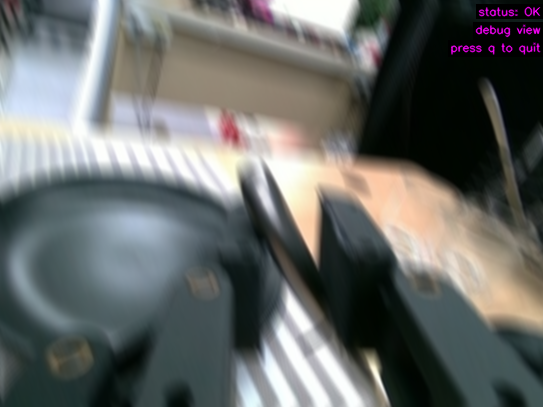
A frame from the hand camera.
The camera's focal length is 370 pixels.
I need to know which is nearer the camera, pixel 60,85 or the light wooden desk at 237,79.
the light wooden desk at 237,79
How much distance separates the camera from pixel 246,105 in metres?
1.816 meters
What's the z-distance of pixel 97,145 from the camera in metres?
0.426 meters
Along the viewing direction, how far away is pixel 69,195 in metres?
0.295 meters
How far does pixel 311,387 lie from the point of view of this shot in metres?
0.242 meters
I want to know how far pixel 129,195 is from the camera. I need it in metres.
0.330 meters
